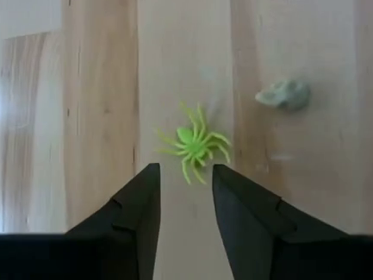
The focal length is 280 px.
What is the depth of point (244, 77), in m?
0.117
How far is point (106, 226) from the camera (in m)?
0.060
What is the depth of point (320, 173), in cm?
10.7
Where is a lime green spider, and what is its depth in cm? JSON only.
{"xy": [192, 142], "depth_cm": 12.3}
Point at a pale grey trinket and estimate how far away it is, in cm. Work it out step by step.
Pixel: (283, 96)
Opposite edges: (282, 80), (282, 108)
Size in pixels = 108 - 80 = 28 px
Physical size ≈ 1.1 cm
Depth = focal length × physical size / size in pixels = 280 × 1.1 / 28 = 11.0 cm
